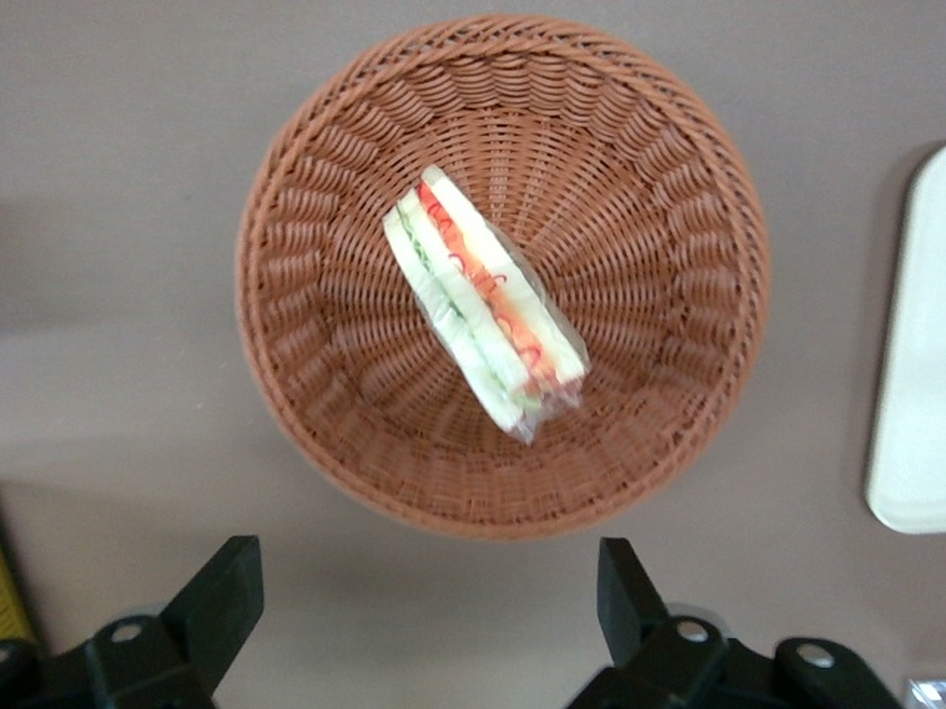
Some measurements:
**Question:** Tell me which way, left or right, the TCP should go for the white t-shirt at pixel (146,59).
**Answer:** Not in view

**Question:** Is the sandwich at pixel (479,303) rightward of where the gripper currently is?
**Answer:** Yes

